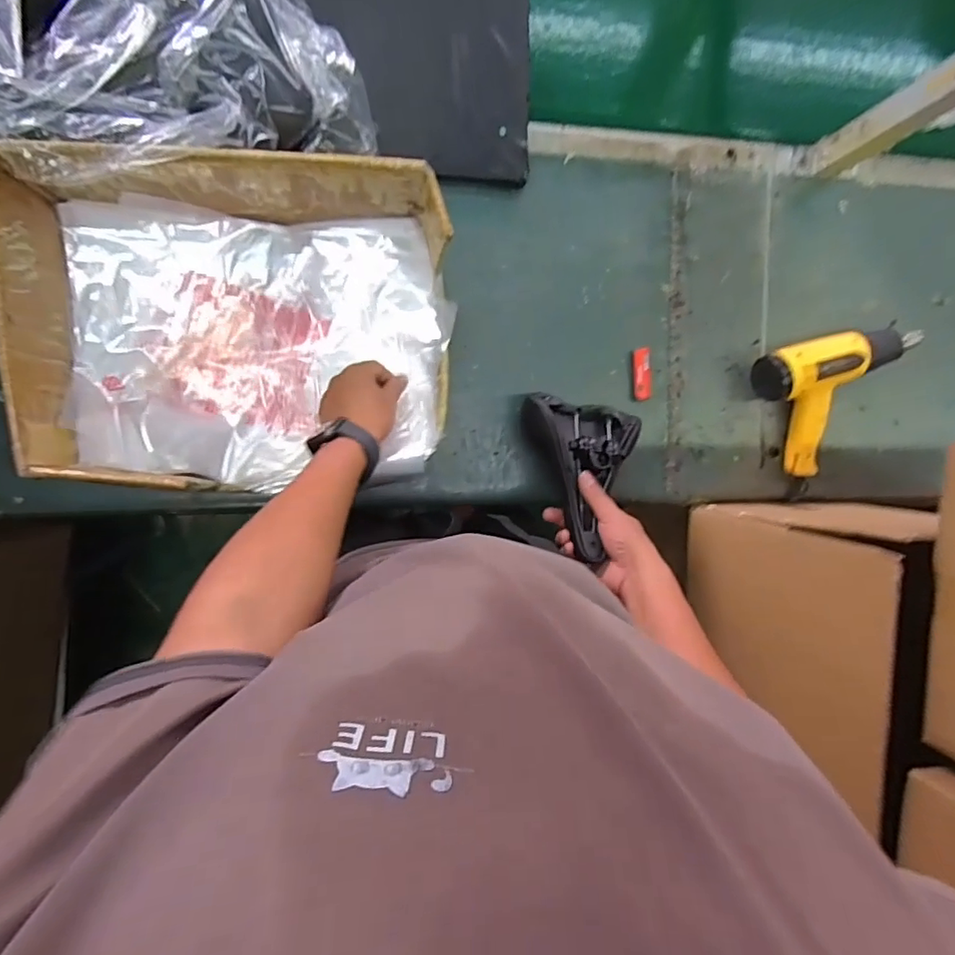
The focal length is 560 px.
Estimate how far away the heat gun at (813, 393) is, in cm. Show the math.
Edge pixels: (910, 331), (793, 478)
Real span: about 28.5 cm
Span in pixels = sqrt((910 - 793)^2 + (478 - 331)^2) = 188 px
Distance from the camera = focal length * real span / span in pixels = 560 * 28.5 / 188 = 84.9 cm
